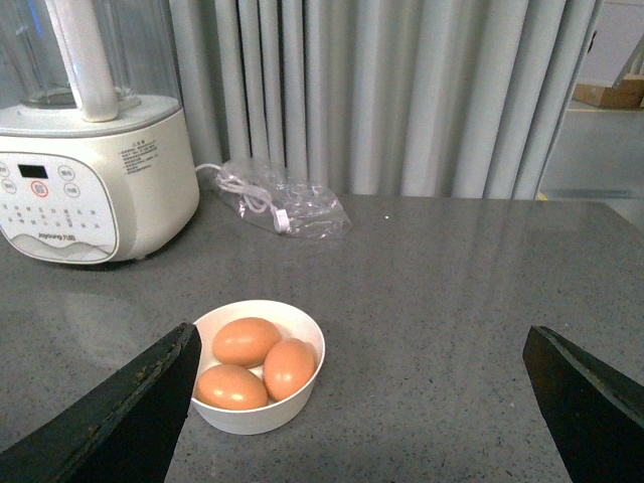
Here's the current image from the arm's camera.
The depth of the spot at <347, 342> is 38.5 centimetres.
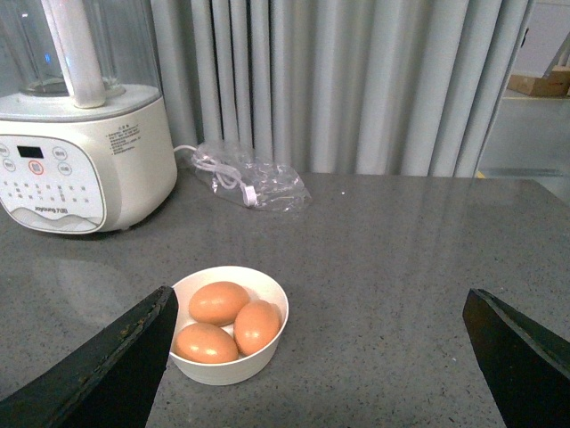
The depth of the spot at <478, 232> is 51.5 centimetres.
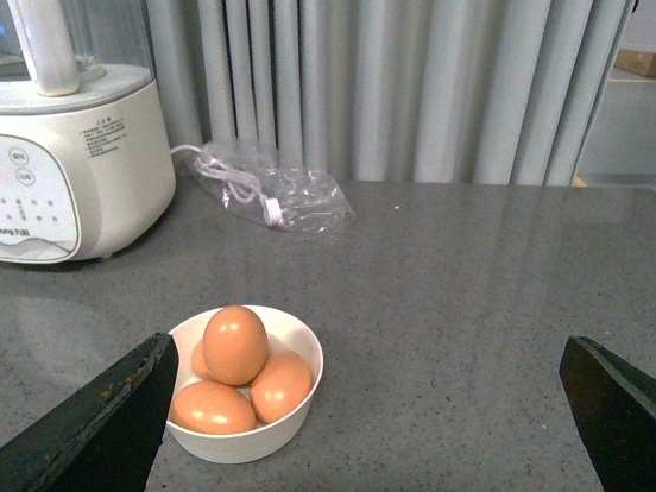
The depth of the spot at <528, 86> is 62.3 centimetres.
